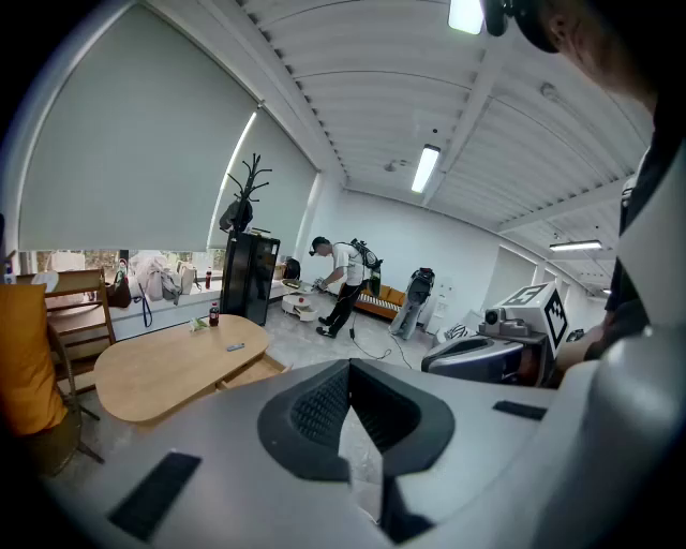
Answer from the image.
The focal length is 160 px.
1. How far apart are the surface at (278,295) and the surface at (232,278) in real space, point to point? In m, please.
Approx. 1.31 m
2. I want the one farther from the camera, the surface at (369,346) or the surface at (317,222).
The surface at (317,222)
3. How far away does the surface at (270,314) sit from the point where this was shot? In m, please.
Approx. 2.16 m
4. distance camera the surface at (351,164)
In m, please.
Approx. 2.93 m
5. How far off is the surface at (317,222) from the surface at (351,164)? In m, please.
Approx. 1.40 m
